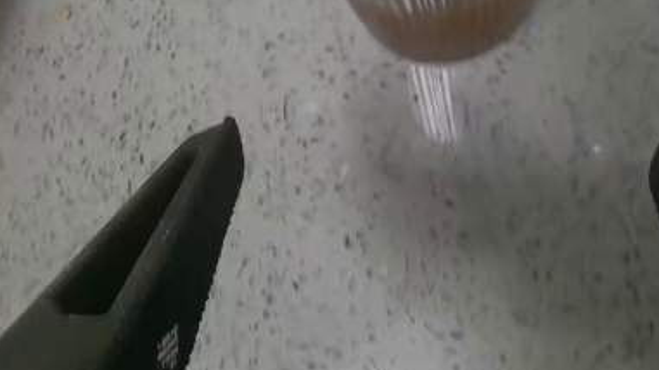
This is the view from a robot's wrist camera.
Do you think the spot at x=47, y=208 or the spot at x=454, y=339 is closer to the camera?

The spot at x=454, y=339

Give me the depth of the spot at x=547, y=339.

Roughly 18.7 cm

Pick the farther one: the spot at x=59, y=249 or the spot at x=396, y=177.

The spot at x=59, y=249

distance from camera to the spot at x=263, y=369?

Roughly 21.2 cm

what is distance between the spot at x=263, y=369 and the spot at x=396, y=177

Roughly 8.6 cm

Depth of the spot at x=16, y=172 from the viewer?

Roughly 25.3 cm

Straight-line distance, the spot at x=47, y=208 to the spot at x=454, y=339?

Roughly 17.3 cm

